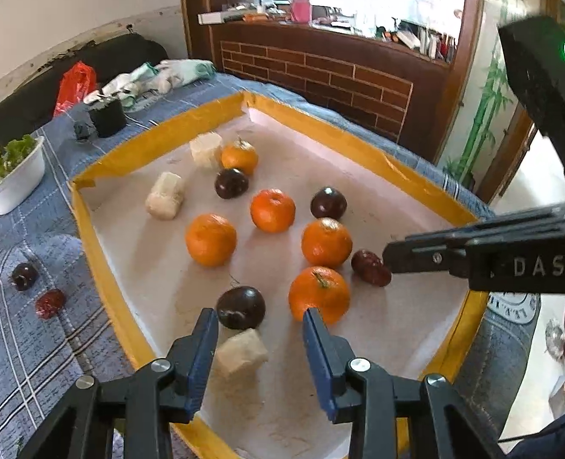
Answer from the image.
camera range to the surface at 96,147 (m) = 0.305
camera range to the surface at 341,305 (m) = 0.145
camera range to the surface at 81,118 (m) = 0.376
